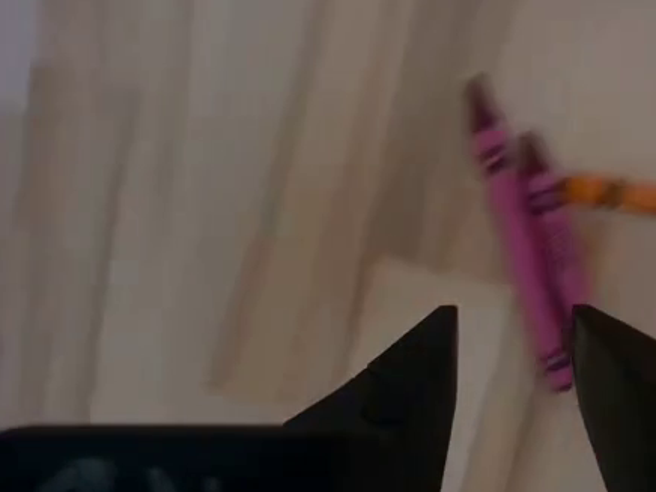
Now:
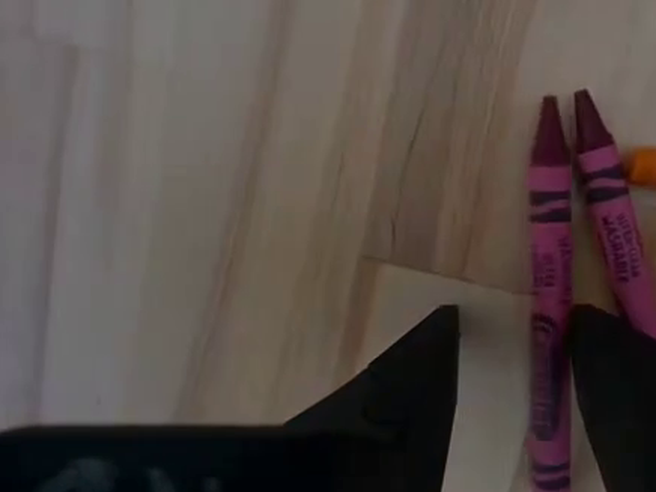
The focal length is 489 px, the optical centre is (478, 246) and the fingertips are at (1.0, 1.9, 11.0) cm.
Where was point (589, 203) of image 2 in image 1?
[534, 214]
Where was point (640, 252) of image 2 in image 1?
[574, 251]
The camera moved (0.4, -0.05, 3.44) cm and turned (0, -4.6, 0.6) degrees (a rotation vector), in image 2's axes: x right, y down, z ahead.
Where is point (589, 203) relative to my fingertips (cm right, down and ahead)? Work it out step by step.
In image 1: (534, 214)
Lens distortion: small
Without the rotation = (534, 214) rotated by (0, 4.6, -0.6) degrees = (574, 213)
Disparity in x = 574 - 589 = -15 px
Pixels from centre = 574 - 478 = 96 px
Depth = (focal length × move right - pixels from centre × move ahead) / disparity = (489 × 0.4 - 96 × 3.44) / (-15) = (195.6 - 330.24) / (-15) = -134.64 / (-15) = 9.0 cm
Right of the camera = (x - centre x) × depth / focal length = (589 - 478) × 9.0 / 489 = 2.0 cm
Down from the camera = (y - centre y) × depth / focal length = (203 - 246) × 9.0 / 489 = -0.8 cm
From the fingertips = (right, down, depth) - fingertips = (2.0, -0.8, 9.0) - (1.0, 1.9, 11.0) = (1.0, -2.7, -2.0) cm
Would the fingertips close on that exact spot? no
